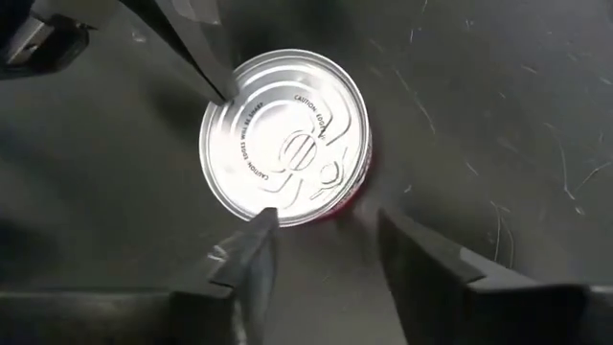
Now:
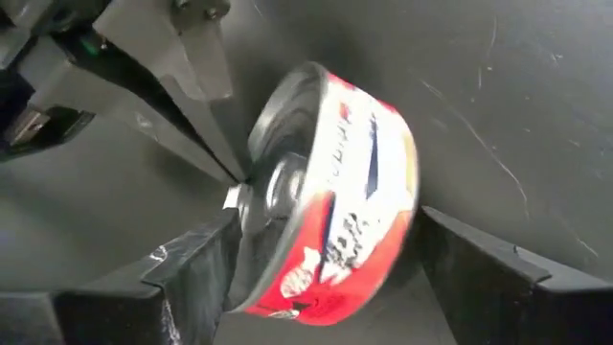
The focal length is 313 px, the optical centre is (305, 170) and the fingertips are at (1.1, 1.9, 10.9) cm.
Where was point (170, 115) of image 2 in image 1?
[164, 33]
